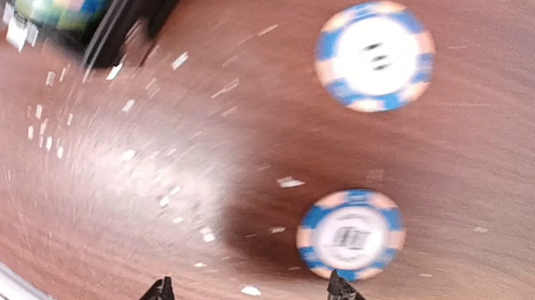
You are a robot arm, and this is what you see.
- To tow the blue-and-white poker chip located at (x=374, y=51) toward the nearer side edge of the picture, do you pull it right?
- yes
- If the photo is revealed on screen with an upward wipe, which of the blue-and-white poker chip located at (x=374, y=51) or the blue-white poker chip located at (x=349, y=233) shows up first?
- the blue-white poker chip
